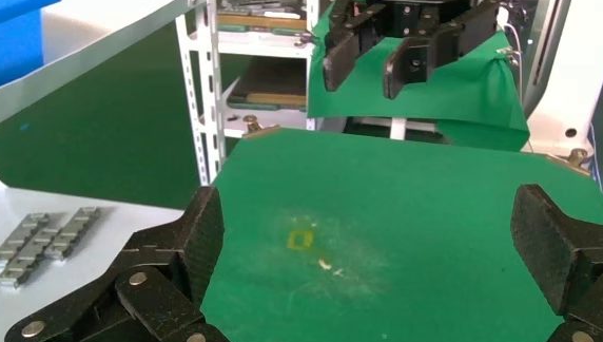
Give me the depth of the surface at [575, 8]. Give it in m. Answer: About 1.49 m from the camera.
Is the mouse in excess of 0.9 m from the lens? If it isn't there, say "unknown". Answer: unknown
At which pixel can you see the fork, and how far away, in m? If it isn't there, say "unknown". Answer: unknown
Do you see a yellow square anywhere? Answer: Yes
